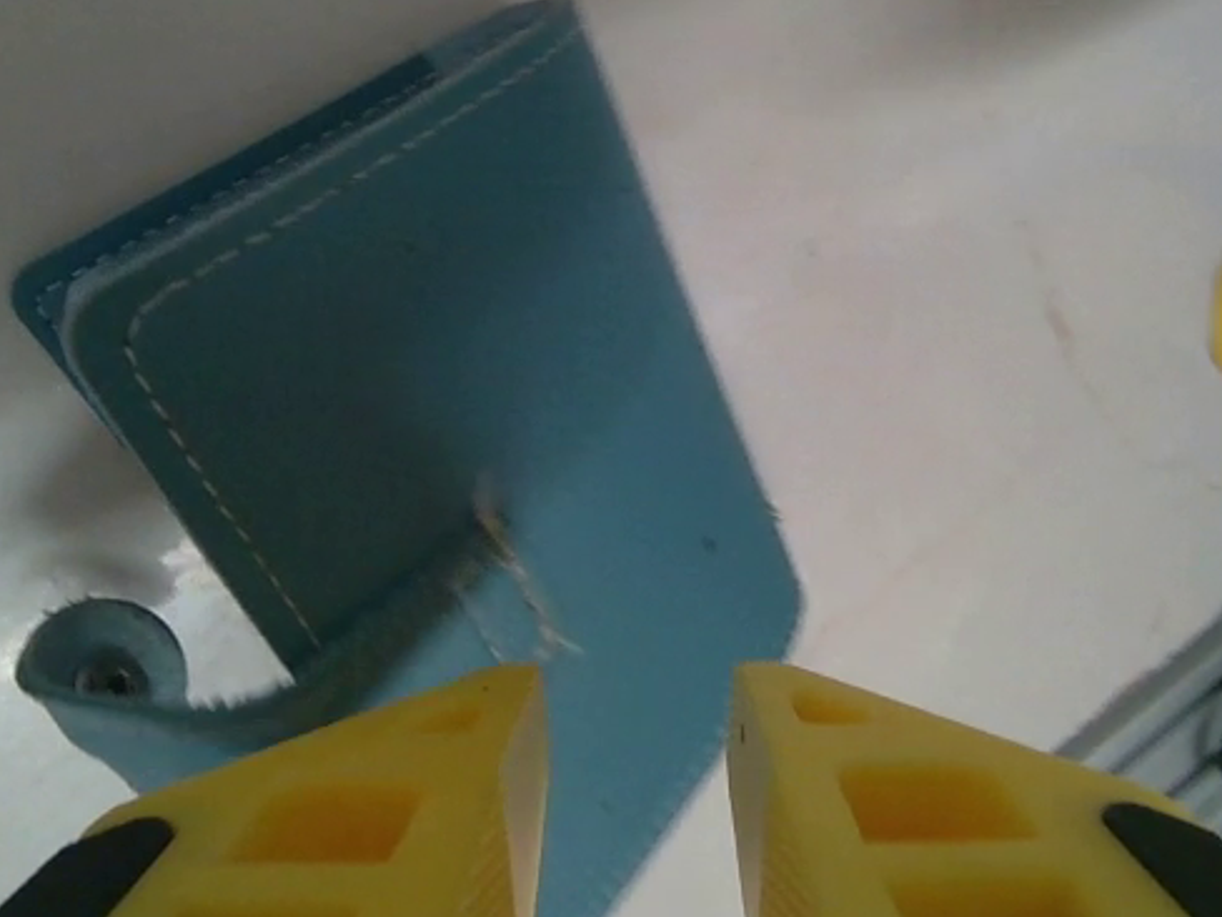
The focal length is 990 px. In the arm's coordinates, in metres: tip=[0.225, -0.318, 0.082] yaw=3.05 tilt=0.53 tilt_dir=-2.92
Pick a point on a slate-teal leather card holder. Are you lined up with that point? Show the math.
Slate-teal leather card holder: pixel (394, 347)
Going straight down, the gripper lands at: (522, 581)
Error right in the picture: about -0.012 m
Error up in the picture: about 0.030 m
Picture right, in the arm's axes = (cos(yaw), sin(yaw)) = (cos(3.05), sin(3.05)) = (-0.996, 0.091)
Picture up, in the arm's axes = (-sin(yaw), cos(yaw)) = (-0.091, -0.996)
Move = error right * picture right + error up * picture up = -0.012 * (-0.996, 0.091) + 0.030 * (-0.091, -0.996) = (0.009, -0.031) m
New position = tip + move = (0.225, -0.318) + (0.009, -0.031) = (0.234, -0.349) m
Distance to move = sqrt(0.009^2 + (-0.031)^2) = 0.032 m
Lined up (within 0.02 m)? 0.032 >= 0.02, so no
